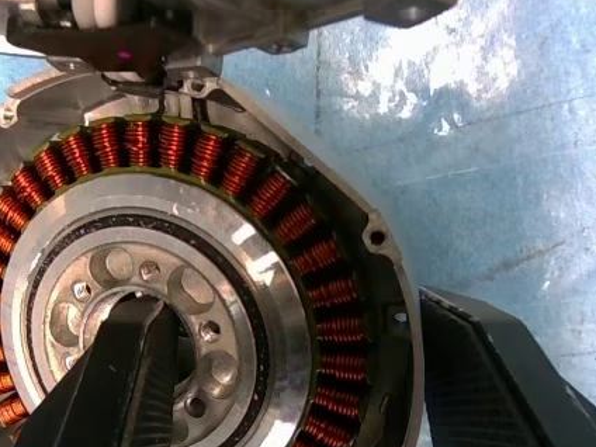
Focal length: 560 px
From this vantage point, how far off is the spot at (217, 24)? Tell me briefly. Around 6.9 cm.
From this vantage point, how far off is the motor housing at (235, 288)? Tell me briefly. Around 9.0 cm.
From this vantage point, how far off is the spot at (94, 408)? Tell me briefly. Around 6.3 cm.
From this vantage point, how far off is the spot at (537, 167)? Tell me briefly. Around 12.3 cm.
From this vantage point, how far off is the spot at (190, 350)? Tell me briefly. Around 9.5 cm.
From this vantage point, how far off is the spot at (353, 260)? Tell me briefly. Around 9.2 cm.
